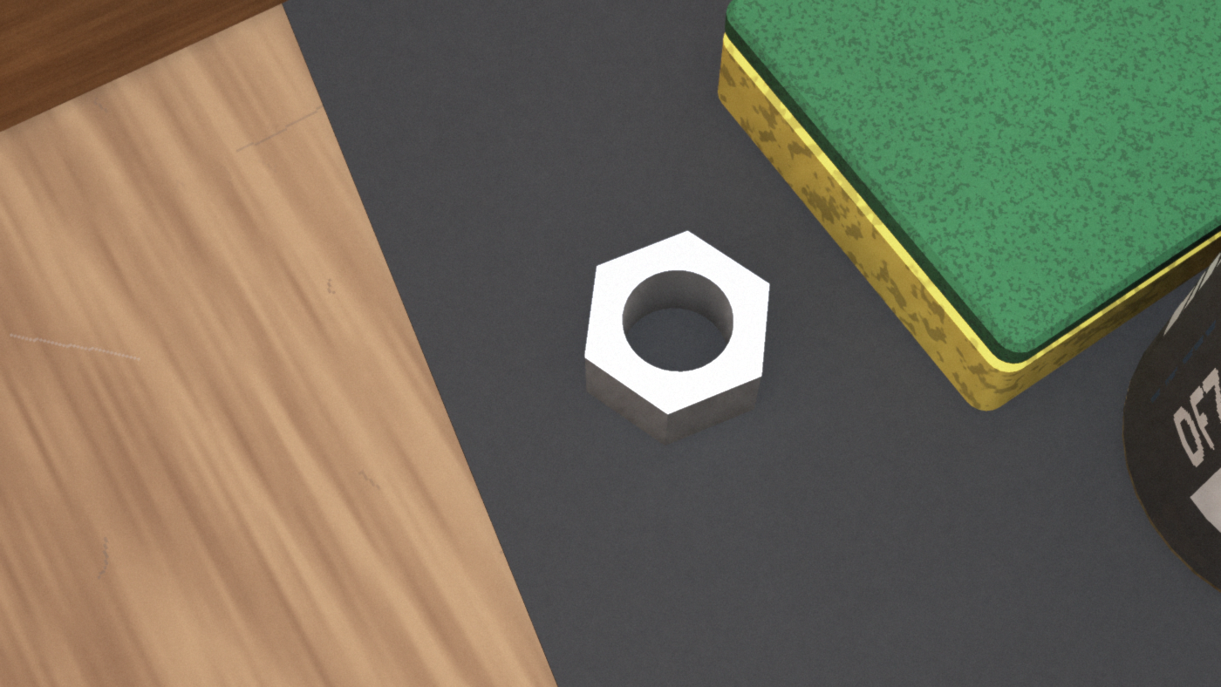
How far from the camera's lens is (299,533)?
24.2 centimetres

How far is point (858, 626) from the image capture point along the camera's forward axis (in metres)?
0.234

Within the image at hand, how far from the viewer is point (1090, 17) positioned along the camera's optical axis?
245 millimetres

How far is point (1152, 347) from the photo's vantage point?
0.776 ft

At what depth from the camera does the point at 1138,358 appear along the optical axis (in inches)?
9.86

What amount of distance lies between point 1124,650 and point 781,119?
9.3 centimetres

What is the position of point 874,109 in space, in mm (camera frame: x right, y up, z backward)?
(39, 34, -239)

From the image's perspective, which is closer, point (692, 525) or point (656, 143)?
point (692, 525)

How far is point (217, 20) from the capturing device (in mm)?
272

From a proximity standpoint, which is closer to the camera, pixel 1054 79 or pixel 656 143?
pixel 1054 79

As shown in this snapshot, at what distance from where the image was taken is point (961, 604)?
0.235m

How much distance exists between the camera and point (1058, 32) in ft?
0.802

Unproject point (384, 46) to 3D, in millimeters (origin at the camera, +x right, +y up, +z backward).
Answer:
(-38, 50, -274)

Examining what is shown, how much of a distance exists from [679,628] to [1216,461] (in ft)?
0.252

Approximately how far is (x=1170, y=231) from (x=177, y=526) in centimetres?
15.1

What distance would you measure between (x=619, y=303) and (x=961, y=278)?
0.162 feet
